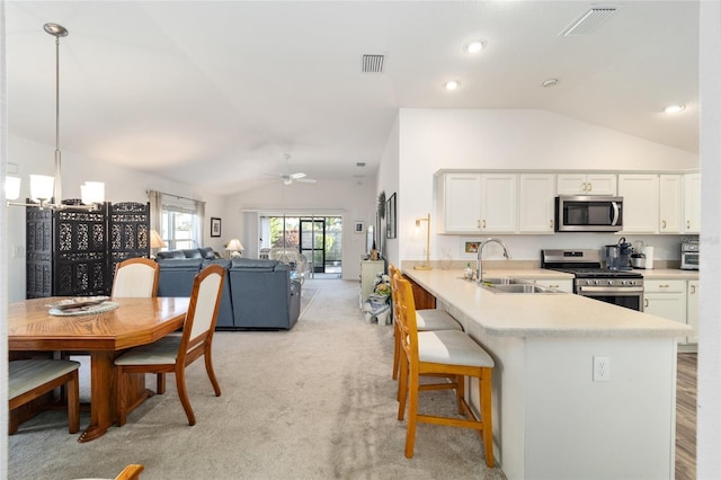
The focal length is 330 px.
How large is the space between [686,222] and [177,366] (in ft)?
16.6

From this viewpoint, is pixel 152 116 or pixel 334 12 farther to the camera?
pixel 152 116

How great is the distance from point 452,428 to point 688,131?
4123 millimetres

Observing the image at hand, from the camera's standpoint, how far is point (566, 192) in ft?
12.0

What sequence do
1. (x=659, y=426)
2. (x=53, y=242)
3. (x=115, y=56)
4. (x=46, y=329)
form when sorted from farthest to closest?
(x=53, y=242), (x=115, y=56), (x=46, y=329), (x=659, y=426)

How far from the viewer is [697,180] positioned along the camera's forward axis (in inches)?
141

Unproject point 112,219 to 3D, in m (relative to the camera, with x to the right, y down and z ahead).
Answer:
(-3.66, -0.31, 4.88)

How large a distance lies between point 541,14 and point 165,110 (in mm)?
4260

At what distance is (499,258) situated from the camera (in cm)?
400

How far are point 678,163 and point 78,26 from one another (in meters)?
6.33

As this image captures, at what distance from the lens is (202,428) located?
6.91 feet

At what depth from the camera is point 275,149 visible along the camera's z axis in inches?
252

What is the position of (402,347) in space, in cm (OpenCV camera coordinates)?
(27, 70, 215)

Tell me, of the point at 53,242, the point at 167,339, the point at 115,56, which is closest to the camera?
the point at 167,339

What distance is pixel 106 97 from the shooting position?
3.74 meters

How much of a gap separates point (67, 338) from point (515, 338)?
235 cm

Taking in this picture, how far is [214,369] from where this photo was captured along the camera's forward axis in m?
3.03

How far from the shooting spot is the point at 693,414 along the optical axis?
7.43 feet

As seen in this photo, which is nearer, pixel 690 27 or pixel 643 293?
pixel 690 27

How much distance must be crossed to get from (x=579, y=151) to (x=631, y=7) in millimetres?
1999

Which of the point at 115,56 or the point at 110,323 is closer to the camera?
the point at 110,323

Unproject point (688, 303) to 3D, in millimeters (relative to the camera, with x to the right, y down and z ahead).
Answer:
(3342, 648, 3369)

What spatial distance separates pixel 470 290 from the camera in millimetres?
2371
